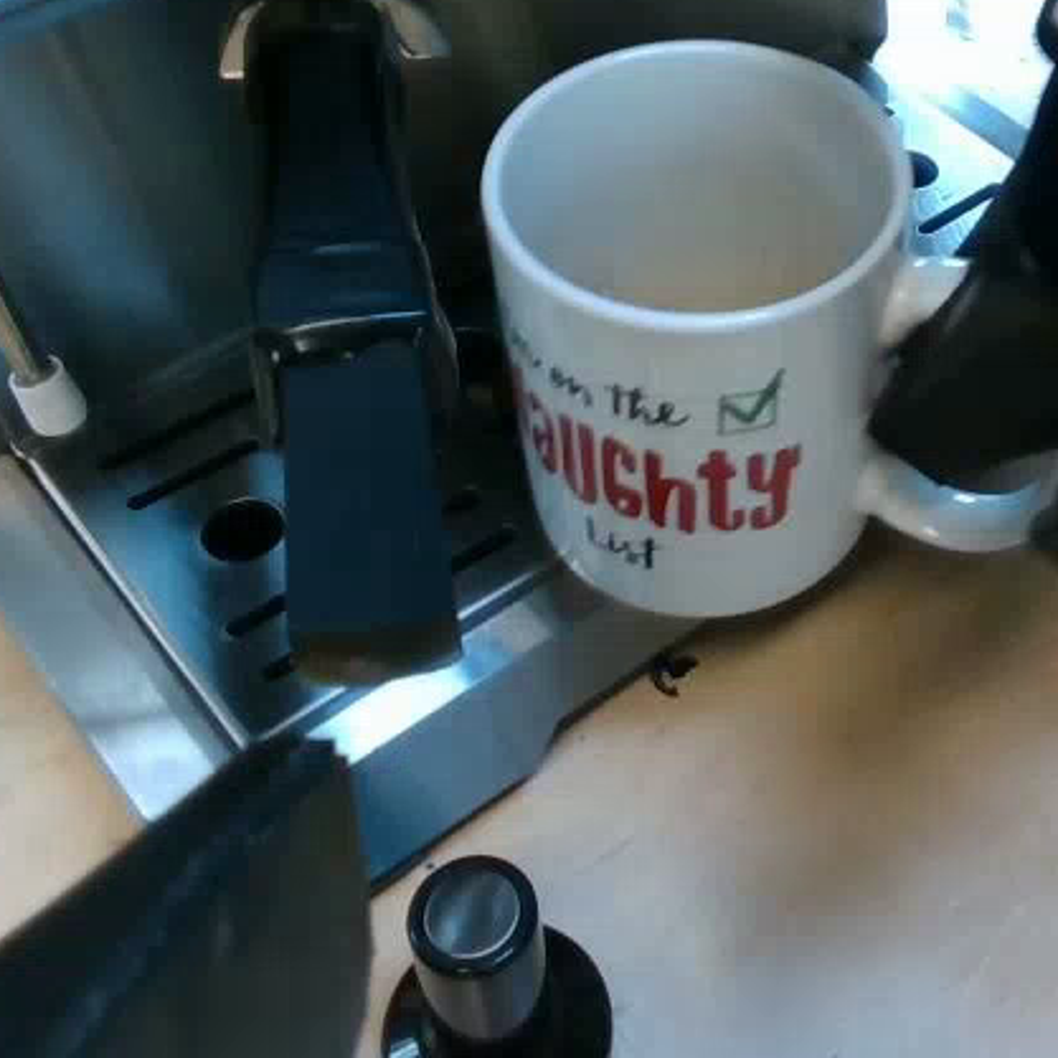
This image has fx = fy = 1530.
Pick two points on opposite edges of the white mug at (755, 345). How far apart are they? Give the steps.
Physical size ~ 11.8 cm
Edges: (681, 41), (813, 581)
Size in the image = sqrt((813 - 681)**2 + (581 - 41)**2) = 556 px
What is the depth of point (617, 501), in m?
0.31
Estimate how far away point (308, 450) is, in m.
0.20
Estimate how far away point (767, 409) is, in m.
0.28
